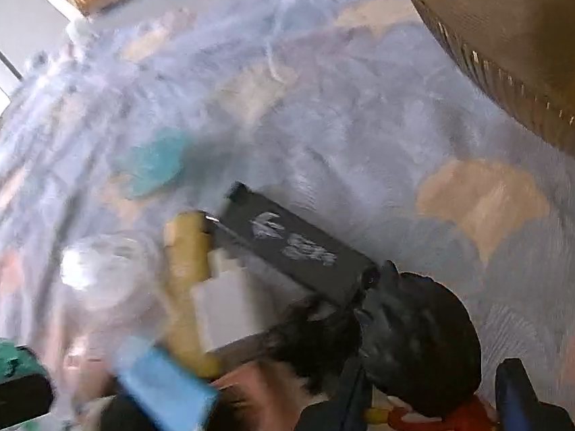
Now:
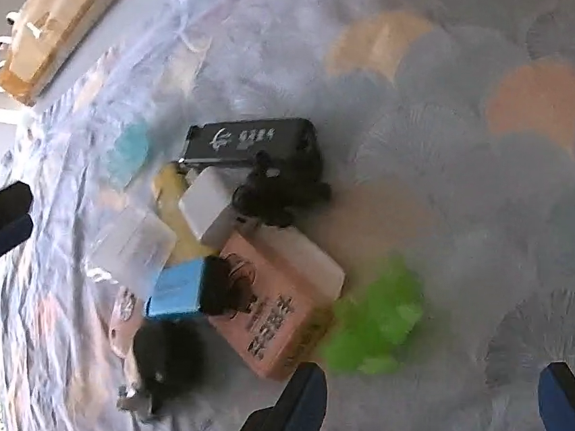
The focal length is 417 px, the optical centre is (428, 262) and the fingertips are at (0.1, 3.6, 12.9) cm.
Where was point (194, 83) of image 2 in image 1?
[259, 121]
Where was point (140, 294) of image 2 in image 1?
[115, 349]
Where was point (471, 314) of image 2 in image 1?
out of view
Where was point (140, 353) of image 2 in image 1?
[106, 423]
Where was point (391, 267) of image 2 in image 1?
out of view
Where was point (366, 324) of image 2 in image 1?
out of view
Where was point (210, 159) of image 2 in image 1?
[245, 240]
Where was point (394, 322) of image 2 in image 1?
out of view
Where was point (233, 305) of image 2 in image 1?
out of view
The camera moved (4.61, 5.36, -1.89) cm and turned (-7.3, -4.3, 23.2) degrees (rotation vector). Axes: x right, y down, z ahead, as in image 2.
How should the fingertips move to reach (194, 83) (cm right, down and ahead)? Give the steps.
Match in image 1: (259, 121)
Lens distortion: too large to triangulate
Depth ≈ 21.9 cm
Right of the camera ≈ -15.0 cm
Down from the camera ≈ -11.5 cm
From the fingertips = (right, down, depth) - fingertips = (-15.0, -11.5, 21.9) - (0.1, 3.6, 12.9) = (-15.1, -15.1, 9.0) cm
If I closed now, would that point be between the fingertips? no
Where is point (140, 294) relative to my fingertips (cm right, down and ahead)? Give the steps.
Match in image 1: (115, 349)
Lens distortion: too large to triangulate
Depth ≈ 17.0 cm
Right of the camera ≈ -14.2 cm
Down from the camera ≈ 1.6 cm
From the fingertips = (right, down, depth) - fingertips = (-14.2, 1.6, 17.0) - (0.1, 3.6, 12.9) = (-14.3, -2.0, 4.1) cm
If I closed now, would that point be between the fingertips? no
